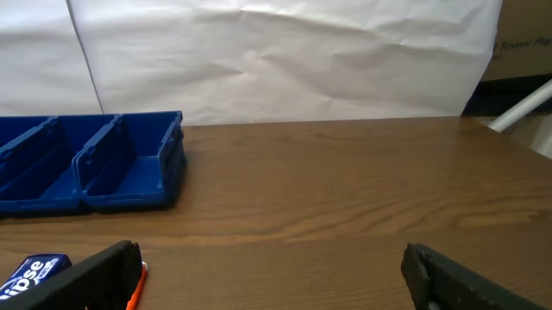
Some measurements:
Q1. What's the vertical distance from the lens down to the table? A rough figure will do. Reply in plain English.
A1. The camera is at 24 cm.

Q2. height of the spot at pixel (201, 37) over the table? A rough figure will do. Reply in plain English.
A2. It's 18 cm up.

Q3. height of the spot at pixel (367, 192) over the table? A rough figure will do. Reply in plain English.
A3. Its height is 0 cm.

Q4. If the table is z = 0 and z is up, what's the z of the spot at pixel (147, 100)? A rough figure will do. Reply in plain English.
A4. Its height is 7 cm.

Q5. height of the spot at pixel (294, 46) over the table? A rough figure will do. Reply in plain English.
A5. Its height is 16 cm.

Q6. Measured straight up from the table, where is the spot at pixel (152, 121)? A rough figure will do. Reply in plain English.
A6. It's 7 cm up.

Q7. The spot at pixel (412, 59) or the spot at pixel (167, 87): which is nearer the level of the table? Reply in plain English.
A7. It's the spot at pixel (167, 87).

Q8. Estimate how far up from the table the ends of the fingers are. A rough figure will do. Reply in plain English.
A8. I'd estimate 17 cm.

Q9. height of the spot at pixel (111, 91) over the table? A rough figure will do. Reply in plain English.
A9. It's 9 cm up.

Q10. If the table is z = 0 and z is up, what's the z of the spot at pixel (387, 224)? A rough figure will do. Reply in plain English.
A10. It's 0 cm up.

